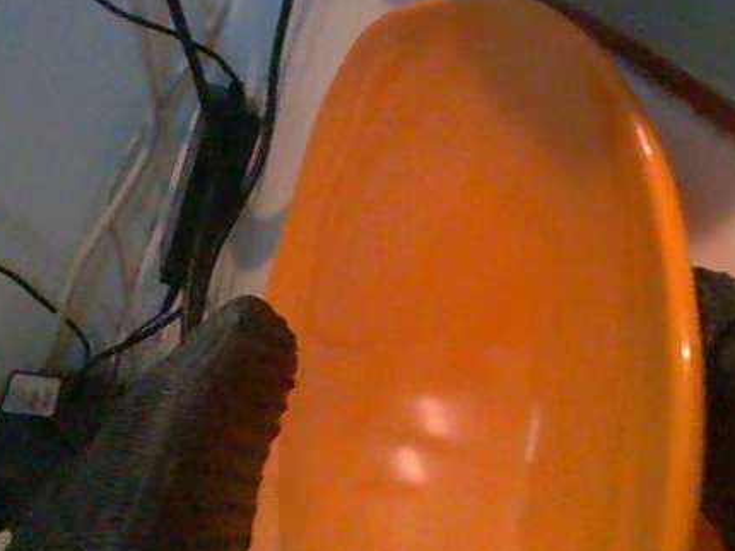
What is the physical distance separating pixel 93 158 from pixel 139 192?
0.037 meters

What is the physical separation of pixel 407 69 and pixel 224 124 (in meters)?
0.257

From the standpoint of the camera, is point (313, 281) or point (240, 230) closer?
point (313, 281)

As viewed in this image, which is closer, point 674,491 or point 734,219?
point 674,491

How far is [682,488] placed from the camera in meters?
0.069

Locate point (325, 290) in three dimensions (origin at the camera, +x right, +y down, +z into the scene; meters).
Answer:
(-0.013, 0.005, 0.230)

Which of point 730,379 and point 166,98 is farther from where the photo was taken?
point 166,98

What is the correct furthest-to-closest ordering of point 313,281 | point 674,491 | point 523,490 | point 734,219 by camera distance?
1. point 313,281
2. point 523,490
3. point 734,219
4. point 674,491

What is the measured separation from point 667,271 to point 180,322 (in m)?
0.410

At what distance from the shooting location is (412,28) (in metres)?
0.178

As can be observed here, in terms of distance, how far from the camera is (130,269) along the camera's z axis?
1.727 feet

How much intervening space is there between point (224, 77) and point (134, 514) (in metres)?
0.411

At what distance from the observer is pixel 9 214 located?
49.1 centimetres

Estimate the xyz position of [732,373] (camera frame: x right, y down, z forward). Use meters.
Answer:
(0.043, 0.012, 0.078)

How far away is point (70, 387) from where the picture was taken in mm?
523

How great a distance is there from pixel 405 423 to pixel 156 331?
0.352 meters

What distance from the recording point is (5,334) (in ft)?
1.778

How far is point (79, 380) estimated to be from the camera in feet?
1.757

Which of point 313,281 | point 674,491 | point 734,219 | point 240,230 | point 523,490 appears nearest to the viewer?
point 674,491

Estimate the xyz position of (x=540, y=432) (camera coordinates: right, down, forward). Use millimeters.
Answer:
(33, 30, 128)

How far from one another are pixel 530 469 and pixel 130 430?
0.081 metres

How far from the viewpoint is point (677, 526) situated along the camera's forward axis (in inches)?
2.71

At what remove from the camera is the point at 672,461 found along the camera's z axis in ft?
0.231
